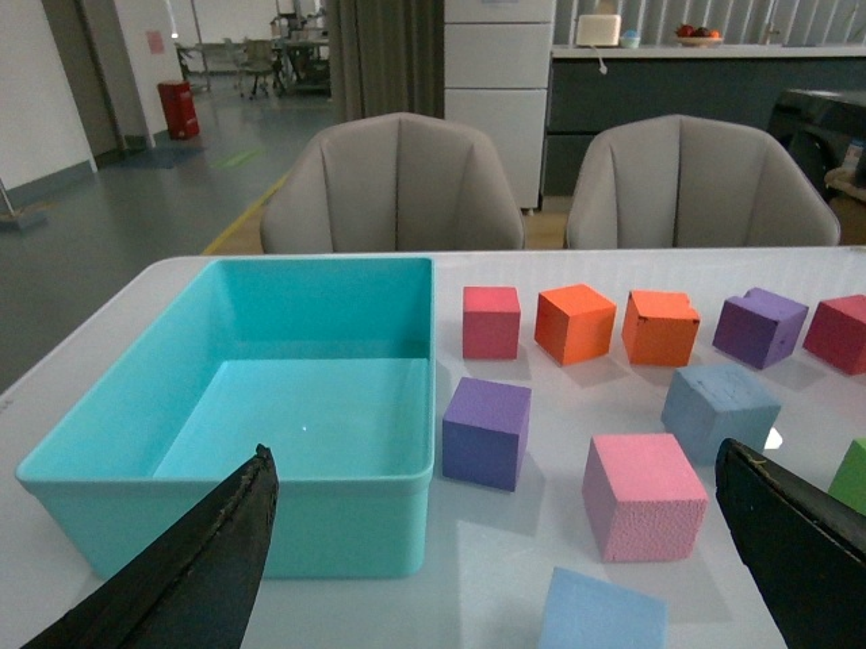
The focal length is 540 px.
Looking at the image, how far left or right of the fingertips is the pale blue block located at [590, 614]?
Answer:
Estimate: 0.071 m right.
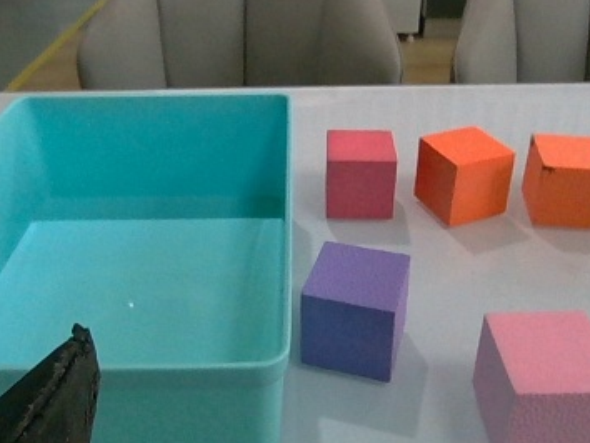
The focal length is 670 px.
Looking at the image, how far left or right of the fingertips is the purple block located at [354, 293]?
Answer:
Estimate: 0.030 m right.
